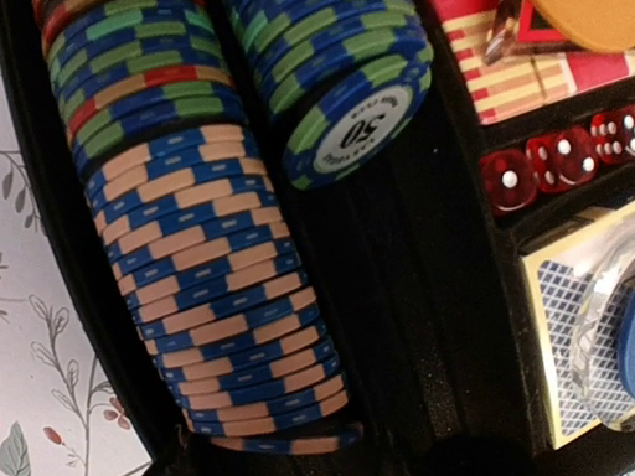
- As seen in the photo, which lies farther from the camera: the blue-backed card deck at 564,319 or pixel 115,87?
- the blue-backed card deck at 564,319
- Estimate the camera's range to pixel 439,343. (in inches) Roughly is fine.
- 5 inches
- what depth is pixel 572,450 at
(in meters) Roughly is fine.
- 0.10 meters
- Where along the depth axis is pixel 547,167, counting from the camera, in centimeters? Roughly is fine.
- 10 centimeters
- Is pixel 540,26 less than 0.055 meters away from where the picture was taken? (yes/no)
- no
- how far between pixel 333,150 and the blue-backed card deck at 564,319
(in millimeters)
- 75 millimeters
